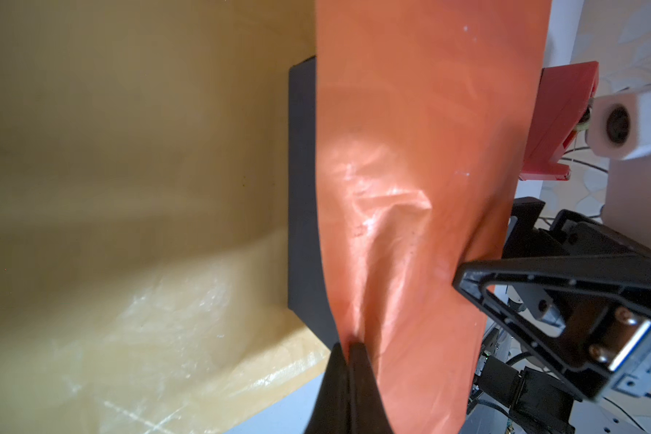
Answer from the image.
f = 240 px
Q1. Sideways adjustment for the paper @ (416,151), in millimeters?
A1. 23 mm right

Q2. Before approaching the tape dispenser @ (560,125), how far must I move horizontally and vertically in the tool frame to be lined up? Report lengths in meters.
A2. 0.310 m right / 0.042 m up

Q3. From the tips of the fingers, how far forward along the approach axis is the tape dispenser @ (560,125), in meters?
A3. 0.304 m

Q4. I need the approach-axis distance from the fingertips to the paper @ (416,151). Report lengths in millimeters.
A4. 18 mm

